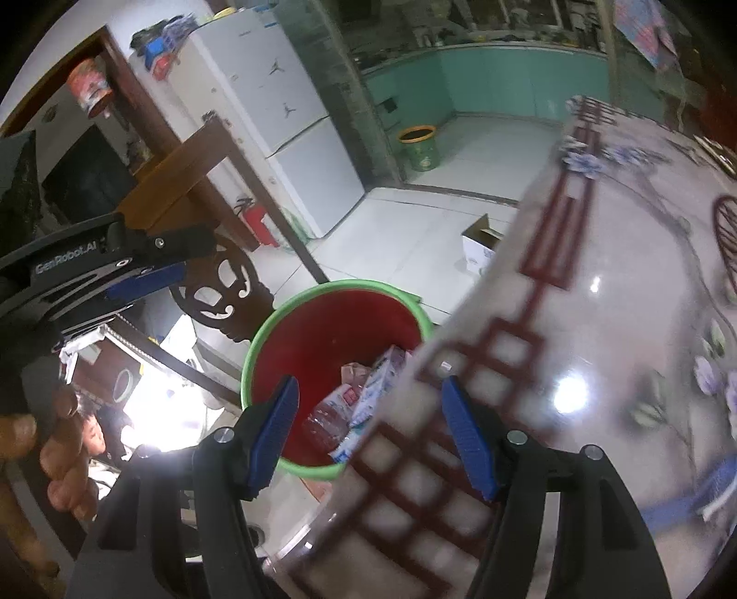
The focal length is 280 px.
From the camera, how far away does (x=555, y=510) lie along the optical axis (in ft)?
0.324

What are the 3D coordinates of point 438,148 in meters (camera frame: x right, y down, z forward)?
(0.524, -1.241, 1.863)

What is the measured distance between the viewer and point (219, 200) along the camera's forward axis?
1.570 m

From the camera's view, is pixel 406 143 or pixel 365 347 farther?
pixel 406 143

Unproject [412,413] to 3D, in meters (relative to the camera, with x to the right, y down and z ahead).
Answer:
(0.026, 0.063, 0.165)

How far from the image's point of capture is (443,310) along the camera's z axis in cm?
108.0

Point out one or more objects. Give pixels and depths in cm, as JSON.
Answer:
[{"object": "bin", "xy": [323, 323], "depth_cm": 40.4}, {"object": "fridge", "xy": [286, 115], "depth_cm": 113.9}]

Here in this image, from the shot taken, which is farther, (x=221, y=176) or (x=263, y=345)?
(x=221, y=176)

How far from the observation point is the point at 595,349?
13.9 centimetres

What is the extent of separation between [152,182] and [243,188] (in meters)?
1.496

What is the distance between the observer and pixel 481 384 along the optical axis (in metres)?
0.159

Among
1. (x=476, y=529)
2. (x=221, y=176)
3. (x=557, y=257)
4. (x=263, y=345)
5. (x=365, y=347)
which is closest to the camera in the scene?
(x=476, y=529)

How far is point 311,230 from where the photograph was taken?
161.3 cm

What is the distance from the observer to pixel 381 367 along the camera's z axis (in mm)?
410

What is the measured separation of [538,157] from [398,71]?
1.158m

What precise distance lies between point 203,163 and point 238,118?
37.92 inches

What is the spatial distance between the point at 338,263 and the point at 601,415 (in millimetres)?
1419

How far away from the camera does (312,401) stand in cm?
42.3
